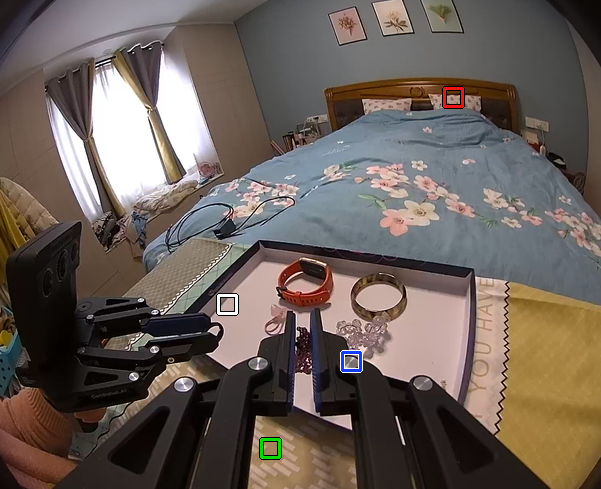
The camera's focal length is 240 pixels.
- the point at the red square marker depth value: 129 centimetres.
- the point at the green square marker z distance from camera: 14 centimetres.
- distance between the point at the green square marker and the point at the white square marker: 20 centimetres.
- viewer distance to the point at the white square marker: 30 centimetres.
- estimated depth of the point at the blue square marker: 8 centimetres.
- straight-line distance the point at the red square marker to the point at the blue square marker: 205 centimetres.
